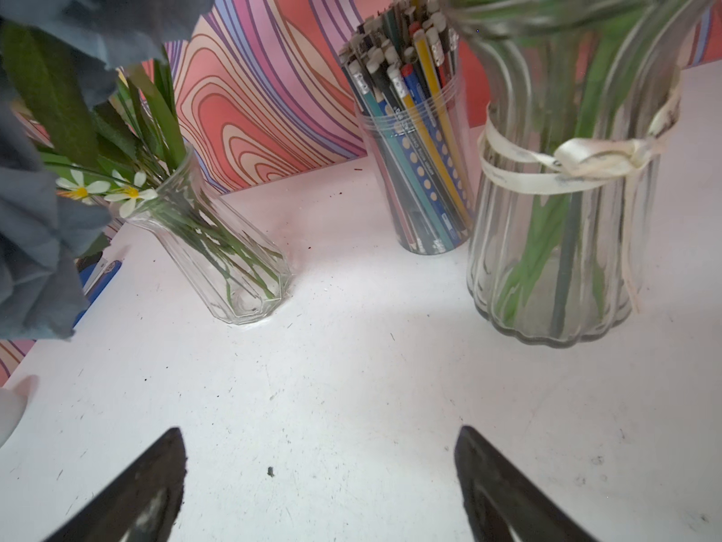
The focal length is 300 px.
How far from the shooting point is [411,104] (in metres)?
0.22

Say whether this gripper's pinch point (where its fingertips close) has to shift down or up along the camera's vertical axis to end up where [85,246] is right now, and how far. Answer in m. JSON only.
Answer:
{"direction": "up", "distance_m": 0.060}

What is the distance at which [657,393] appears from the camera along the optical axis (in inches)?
8.41

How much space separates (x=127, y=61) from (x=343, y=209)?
34.3cm

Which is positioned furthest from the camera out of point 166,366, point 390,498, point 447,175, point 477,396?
point 166,366

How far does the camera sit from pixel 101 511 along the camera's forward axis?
5.8 cm

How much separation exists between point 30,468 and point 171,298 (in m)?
0.26

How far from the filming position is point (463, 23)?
0.377ft

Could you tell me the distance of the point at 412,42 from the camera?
208 millimetres

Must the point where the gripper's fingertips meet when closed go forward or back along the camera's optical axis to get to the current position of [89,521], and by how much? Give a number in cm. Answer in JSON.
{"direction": "back", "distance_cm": 3.9}

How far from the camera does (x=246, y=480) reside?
25.7cm

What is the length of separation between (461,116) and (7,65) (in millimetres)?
257

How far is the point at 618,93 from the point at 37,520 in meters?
0.59

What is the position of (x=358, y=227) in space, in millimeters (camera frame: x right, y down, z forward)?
(-5, -52, 396)

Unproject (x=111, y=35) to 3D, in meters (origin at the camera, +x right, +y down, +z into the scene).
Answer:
(-0.078, -0.068, 0.085)

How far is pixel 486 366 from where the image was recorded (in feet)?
0.83

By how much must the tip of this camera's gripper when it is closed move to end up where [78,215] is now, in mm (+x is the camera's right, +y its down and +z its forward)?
(-93, -70, 6)

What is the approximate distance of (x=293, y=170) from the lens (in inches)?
22.49

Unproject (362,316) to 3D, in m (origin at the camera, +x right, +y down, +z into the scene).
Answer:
(-0.001, 0.044, 0.317)

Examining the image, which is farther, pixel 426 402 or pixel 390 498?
pixel 426 402

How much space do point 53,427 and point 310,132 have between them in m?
0.57

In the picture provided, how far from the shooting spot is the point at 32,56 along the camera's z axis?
8.4cm

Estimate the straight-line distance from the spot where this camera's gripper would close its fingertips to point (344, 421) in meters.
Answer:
0.18

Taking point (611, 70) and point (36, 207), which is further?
point (611, 70)

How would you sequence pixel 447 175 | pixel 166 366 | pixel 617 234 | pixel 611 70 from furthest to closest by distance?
pixel 166 366
pixel 447 175
pixel 617 234
pixel 611 70

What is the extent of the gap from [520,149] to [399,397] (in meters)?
0.19

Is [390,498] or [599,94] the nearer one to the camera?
[599,94]
